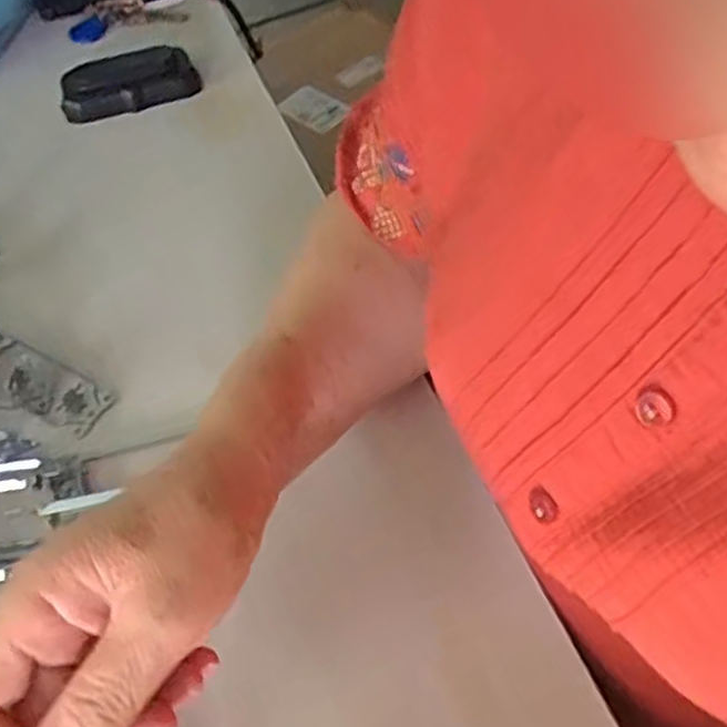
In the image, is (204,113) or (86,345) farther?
(204,113)

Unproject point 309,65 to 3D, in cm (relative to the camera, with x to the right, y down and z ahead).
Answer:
(-9.1, -49.4, 129.5)

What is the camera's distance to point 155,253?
0.634 metres

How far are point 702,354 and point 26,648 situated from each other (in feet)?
0.789

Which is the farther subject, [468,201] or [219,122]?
[219,122]

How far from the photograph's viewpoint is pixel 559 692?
0.352 m

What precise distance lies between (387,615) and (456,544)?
2.11 inches

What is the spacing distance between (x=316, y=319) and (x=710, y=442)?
0.187 m

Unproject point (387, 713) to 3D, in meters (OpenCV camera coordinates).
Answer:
(0.011, 0.162, 0.348)

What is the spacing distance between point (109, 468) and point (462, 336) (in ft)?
0.748

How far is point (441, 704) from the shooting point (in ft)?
1.152

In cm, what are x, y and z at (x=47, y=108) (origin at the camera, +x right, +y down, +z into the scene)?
(-24.8, -20.0, 60.0)

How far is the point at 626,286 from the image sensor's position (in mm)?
255

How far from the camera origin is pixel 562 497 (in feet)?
0.945

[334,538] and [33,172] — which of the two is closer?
[334,538]

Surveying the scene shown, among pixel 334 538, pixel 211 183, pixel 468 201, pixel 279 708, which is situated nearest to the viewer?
pixel 468 201

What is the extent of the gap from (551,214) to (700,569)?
12.5cm

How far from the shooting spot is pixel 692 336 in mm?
246

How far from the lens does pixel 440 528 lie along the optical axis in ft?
1.322

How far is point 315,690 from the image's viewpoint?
1.150ft

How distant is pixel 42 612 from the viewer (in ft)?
0.813

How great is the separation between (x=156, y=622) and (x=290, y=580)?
0.443ft

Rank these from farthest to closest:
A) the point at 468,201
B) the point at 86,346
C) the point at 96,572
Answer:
the point at 86,346, the point at 468,201, the point at 96,572
